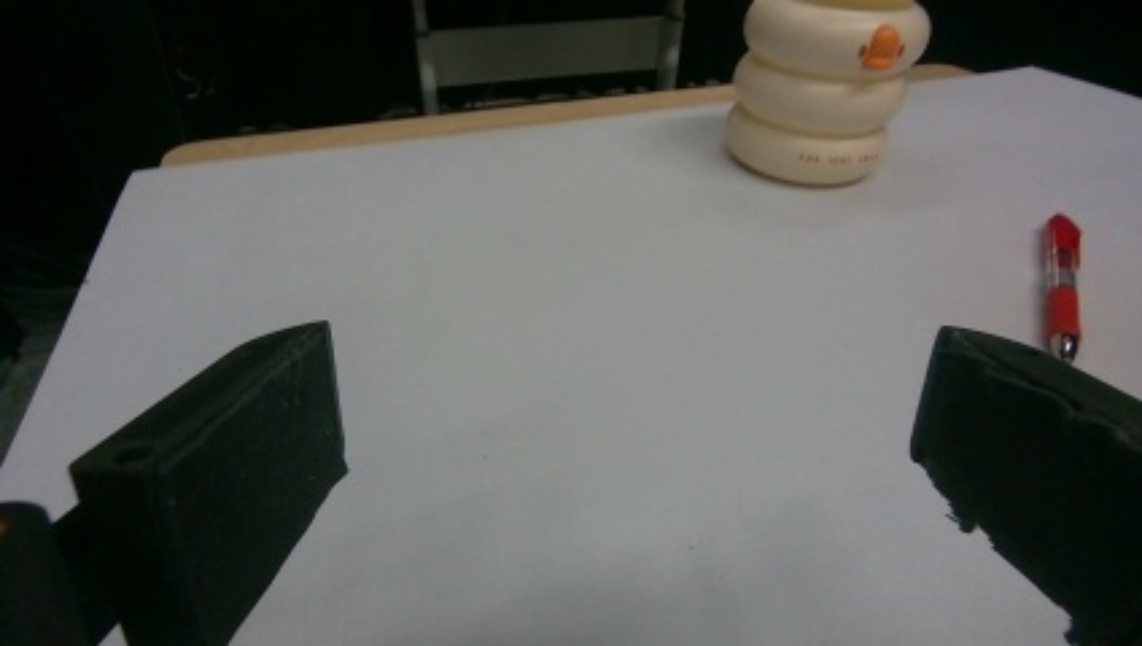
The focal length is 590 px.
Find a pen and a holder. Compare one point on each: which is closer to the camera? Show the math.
Pen: pixel (1062, 286), depth ≈ 27.5 cm
Holder: pixel (828, 84), depth ≈ 32.9 cm
Comparison: 27.5 < 32.9
Closer: pen
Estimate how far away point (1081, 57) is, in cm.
98.3
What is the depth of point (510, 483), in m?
0.199
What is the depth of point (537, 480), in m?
0.200
